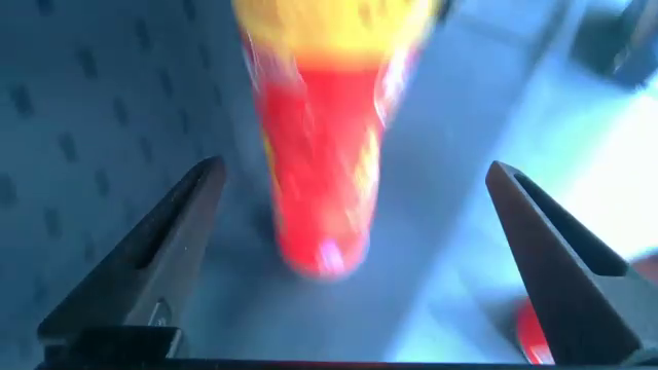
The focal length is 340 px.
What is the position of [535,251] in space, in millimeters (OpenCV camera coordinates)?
(59, 18, 98)

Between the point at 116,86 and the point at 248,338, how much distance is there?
150 mm

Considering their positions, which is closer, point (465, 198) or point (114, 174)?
point (114, 174)

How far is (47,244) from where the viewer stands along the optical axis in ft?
0.49

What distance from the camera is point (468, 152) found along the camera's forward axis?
30.6 cm

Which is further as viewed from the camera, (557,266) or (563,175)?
(563,175)

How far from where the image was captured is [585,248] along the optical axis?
8.8cm

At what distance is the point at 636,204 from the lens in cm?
29.3

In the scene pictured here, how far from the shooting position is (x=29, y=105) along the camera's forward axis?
11.8 cm

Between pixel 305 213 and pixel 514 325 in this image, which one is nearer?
pixel 305 213

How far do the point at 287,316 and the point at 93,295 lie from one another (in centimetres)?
15.3

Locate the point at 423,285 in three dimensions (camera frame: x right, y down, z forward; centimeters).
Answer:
(6.3, 6.6, 23.2)

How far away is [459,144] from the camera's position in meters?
0.31

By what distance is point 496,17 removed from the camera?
0.40 metres

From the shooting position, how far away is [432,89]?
33.8cm

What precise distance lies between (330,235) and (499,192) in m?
0.09

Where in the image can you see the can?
(324,176)

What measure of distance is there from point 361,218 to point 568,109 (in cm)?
28.9
